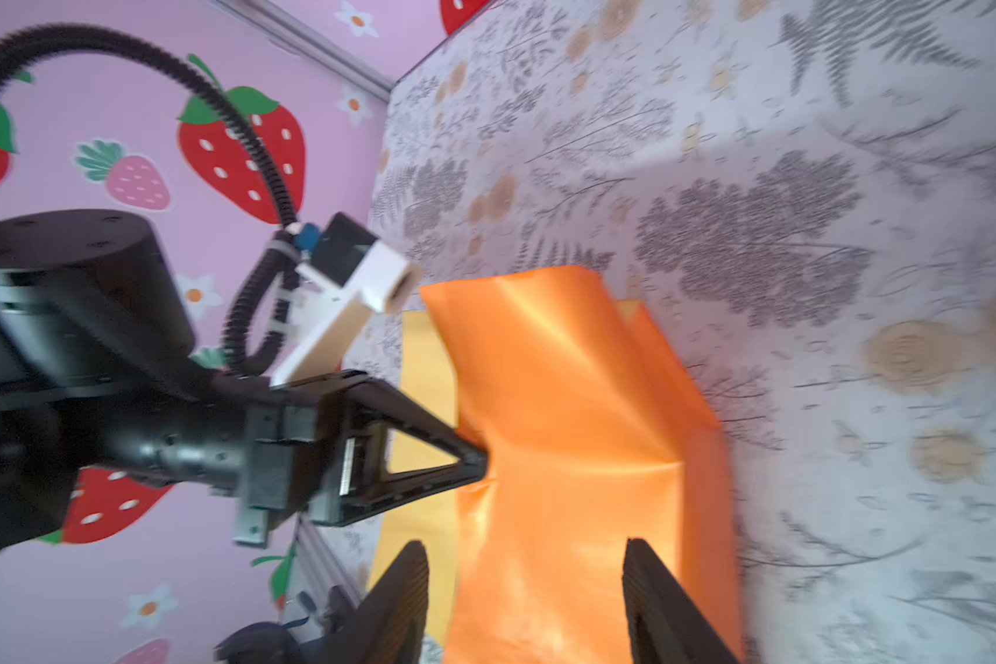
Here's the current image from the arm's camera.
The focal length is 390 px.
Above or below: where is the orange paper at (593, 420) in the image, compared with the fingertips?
Above
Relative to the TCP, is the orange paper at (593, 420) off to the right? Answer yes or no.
Yes
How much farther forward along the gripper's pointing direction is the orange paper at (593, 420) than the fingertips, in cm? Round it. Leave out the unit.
7
